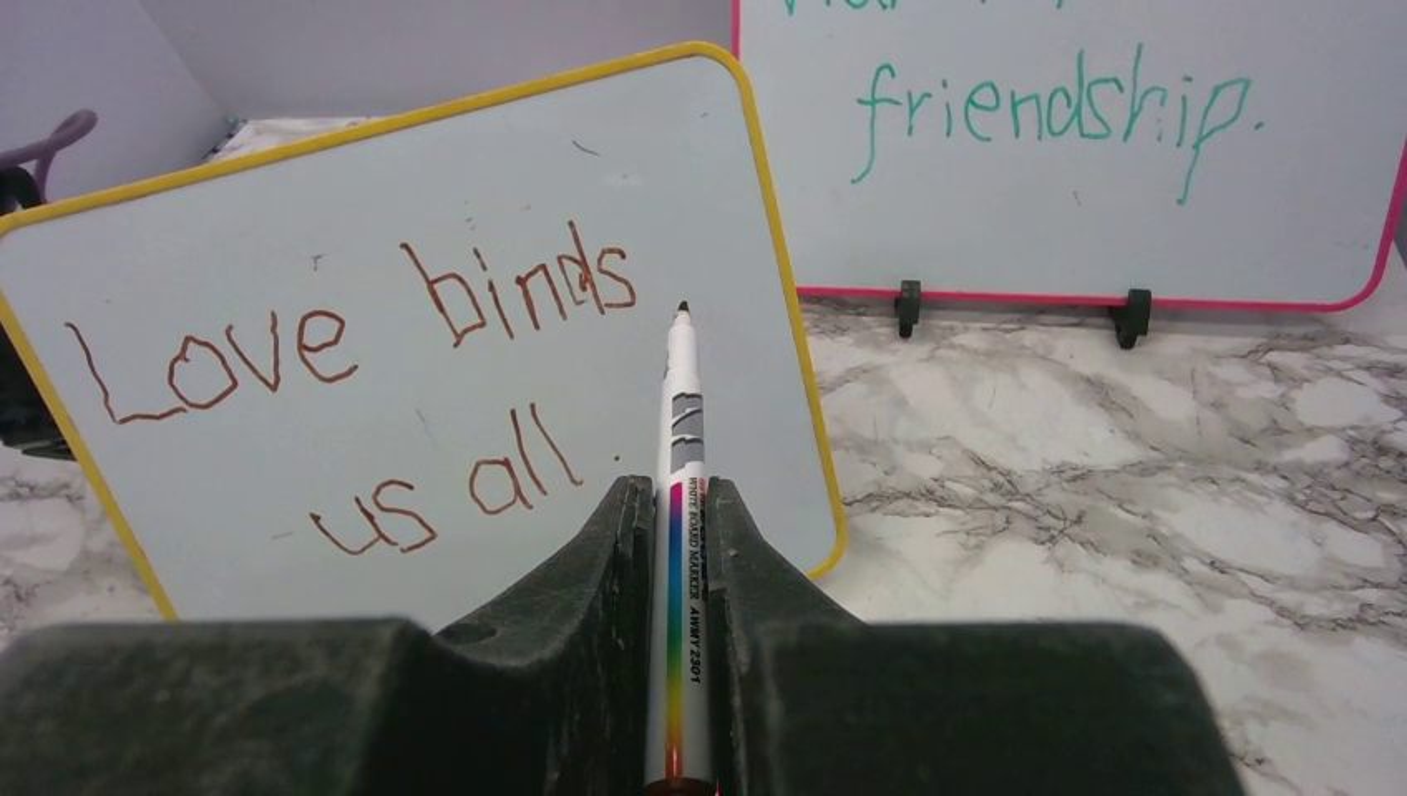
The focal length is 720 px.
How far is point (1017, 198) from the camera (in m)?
0.48
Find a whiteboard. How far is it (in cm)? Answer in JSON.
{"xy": [422, 443], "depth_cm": 35.0}
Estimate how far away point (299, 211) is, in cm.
31.7
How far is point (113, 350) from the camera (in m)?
0.32
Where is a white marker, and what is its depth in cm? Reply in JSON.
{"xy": [676, 720], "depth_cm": 9.8}
